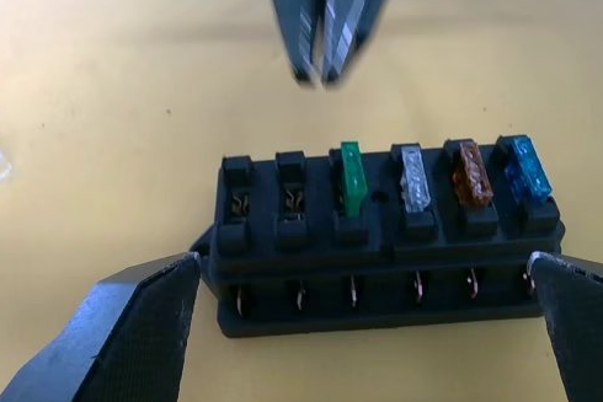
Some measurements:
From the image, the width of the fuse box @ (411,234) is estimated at five centimetres.
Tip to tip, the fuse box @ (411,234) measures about ten centimetres.
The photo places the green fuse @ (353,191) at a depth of thirteen centimetres.
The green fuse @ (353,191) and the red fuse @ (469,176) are three centimetres apart.
